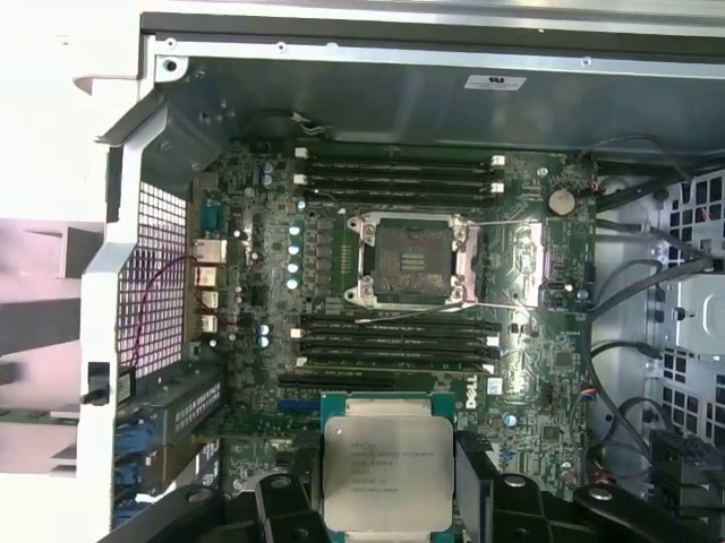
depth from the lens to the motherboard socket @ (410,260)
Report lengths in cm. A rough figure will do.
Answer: About 35 cm.
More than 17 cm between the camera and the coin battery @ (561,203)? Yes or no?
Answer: yes
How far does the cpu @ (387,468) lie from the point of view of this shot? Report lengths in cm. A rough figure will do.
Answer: Around 14 cm.
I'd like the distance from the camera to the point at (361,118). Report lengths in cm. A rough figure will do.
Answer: It's 30 cm away.
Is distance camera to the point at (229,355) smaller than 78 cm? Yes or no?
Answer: yes
